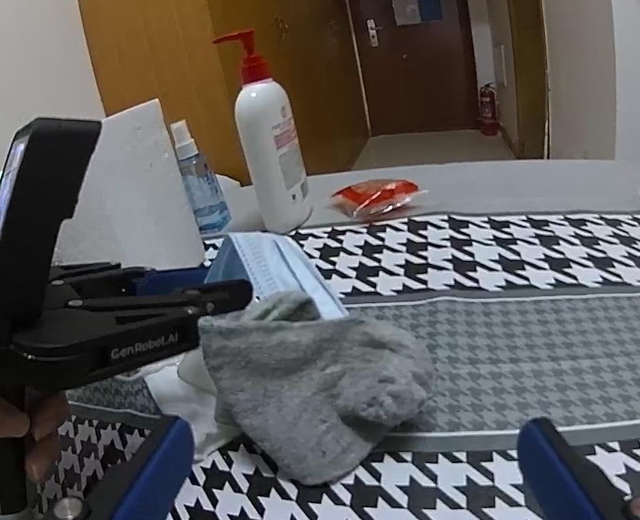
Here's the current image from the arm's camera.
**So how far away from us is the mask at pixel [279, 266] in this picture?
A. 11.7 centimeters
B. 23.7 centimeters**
B

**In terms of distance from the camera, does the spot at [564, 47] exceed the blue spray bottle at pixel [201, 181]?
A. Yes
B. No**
A

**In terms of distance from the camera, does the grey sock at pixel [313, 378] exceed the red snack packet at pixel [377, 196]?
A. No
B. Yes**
A

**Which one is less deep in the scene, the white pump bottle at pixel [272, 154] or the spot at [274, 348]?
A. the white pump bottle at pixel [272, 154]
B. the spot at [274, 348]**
B

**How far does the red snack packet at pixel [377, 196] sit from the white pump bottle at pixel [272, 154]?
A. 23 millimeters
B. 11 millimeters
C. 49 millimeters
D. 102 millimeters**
D

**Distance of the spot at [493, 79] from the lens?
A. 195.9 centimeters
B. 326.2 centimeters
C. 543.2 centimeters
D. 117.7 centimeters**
B

